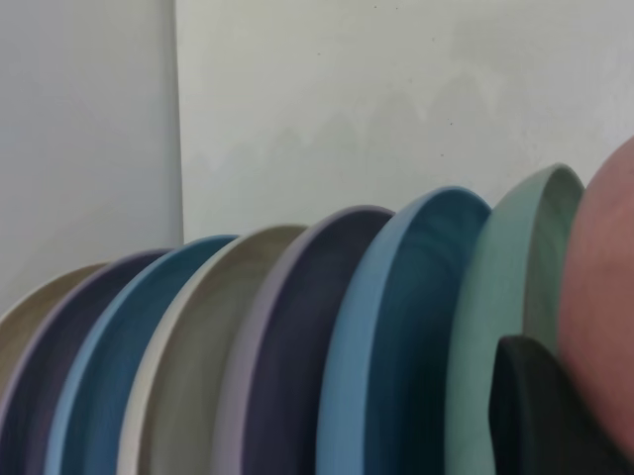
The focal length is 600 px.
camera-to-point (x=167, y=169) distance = 47.1 cm
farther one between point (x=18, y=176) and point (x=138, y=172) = point (x=138, y=172)
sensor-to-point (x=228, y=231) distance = 44.3 cm
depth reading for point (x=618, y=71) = 31.7 cm
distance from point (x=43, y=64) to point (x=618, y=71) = 34.5 cm
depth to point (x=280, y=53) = 42.3 cm
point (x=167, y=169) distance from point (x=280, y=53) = 12.7 cm
